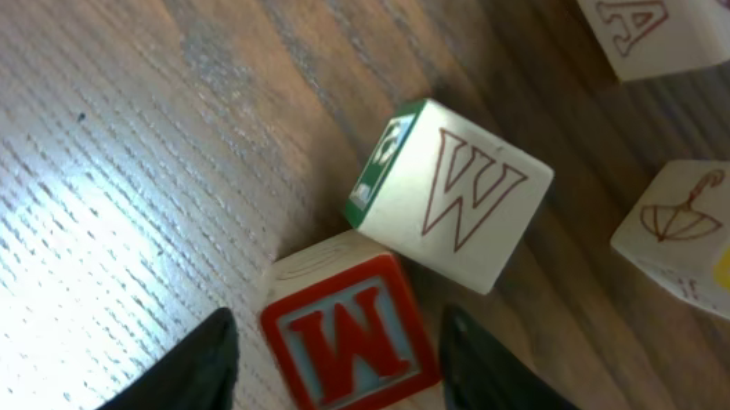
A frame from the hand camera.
In the wrist camera image, the vertical offset of the whitish block @ (450, 189) from the gripper's pointing line is 3.3 centimeters up.
From the hand camera's perspective, the cream cube @ (676, 0) is offset from the gripper centerline by 6.7 centimeters up.
Depth-wise, along the approach, the cream cube @ (676, 0) lies in front of the fingers by 2.8 centimeters.
With respect to the fingers, the cream cube @ (676, 0) is located on the right.
Taken left-right from the claw, the whitish block @ (450, 189) is located 2.3 centimeters to the right.
